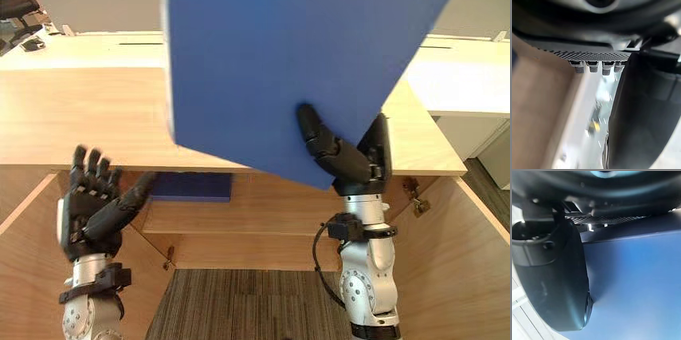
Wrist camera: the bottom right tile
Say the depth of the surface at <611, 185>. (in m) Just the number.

0.044

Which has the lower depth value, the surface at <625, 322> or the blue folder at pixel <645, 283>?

blue folder at pixel <645, 283>

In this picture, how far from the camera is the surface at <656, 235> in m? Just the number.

0.050

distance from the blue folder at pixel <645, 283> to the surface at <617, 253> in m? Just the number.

0.026

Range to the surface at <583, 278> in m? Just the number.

0.071

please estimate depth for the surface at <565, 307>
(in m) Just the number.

0.063

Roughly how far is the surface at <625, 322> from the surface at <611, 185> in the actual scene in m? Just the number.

0.102

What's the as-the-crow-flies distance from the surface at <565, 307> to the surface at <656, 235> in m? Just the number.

0.063

